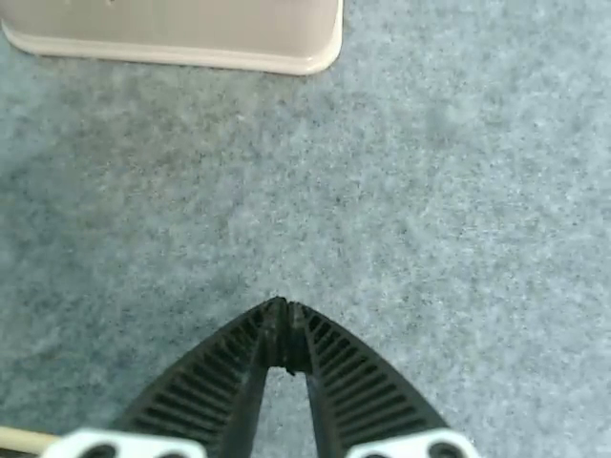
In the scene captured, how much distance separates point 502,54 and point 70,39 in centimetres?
18.4

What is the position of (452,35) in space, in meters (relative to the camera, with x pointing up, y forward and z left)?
(0.088, 0.196, -0.062)

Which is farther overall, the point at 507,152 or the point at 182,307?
the point at 507,152

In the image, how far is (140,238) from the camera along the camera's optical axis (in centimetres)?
15.7

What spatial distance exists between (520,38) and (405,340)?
0.15 m

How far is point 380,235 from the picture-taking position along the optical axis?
164mm

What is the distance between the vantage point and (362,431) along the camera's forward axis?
0.257ft

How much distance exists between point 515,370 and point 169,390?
119 mm

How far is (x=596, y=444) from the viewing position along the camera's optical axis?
145mm

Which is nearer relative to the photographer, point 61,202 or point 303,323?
point 303,323

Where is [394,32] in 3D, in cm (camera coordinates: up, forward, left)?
(8.9, 19.5, -3.5)

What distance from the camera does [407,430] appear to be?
7.8 centimetres

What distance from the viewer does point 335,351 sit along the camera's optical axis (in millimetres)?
103

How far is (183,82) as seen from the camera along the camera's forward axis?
0.18 meters

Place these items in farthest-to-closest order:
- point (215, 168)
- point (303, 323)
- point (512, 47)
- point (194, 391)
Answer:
1. point (512, 47)
2. point (215, 168)
3. point (303, 323)
4. point (194, 391)

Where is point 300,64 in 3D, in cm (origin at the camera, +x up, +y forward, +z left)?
(7.0, 18.2, 0.7)

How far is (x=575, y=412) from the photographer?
0.15 meters

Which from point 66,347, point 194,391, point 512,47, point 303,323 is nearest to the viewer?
point 194,391

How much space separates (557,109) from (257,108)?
0.13 metres

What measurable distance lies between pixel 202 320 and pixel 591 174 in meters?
0.17

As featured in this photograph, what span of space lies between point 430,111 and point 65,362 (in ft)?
0.55

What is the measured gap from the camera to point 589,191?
0.18 metres

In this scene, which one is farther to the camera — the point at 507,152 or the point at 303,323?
the point at 507,152
